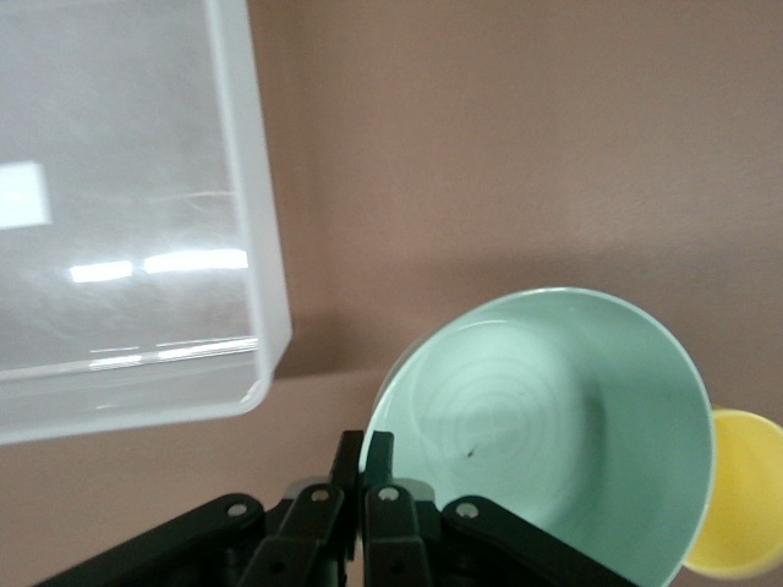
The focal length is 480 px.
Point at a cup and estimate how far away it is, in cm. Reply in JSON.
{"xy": [553, 404], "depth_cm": 18.6}
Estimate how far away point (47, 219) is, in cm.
27.4
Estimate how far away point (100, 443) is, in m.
0.283
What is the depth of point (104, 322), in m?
0.279
